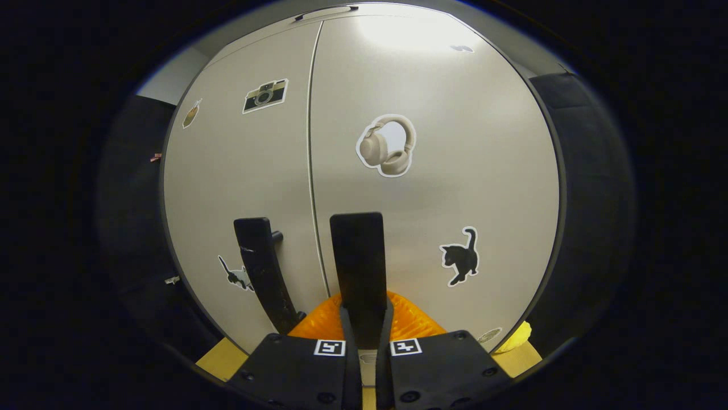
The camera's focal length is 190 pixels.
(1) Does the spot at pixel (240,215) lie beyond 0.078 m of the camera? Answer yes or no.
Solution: Yes
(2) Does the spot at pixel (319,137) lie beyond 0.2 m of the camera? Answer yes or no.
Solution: No
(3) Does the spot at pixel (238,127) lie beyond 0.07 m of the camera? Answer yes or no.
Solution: Yes
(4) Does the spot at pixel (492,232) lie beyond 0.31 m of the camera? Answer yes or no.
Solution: No
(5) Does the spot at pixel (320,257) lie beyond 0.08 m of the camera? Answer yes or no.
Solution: Yes
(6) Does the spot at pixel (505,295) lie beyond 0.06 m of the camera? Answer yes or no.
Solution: Yes
